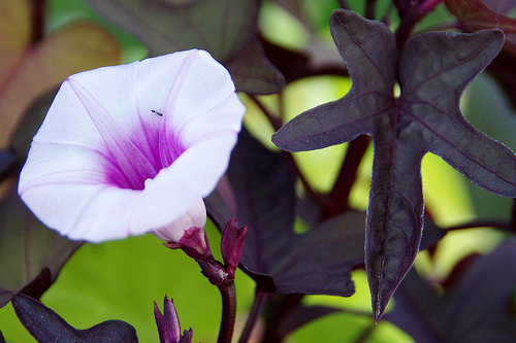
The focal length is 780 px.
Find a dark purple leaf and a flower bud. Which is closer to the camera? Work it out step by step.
Dark purple leaf: at (278, 234), depth ≈ 19.2 cm
Flower bud: at (232, 245), depth ≈ 15.6 cm
Comparison: 15.6 < 19.2
Closer: flower bud
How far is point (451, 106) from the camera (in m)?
0.162
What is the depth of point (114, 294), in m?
0.233
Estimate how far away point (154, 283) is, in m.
0.234
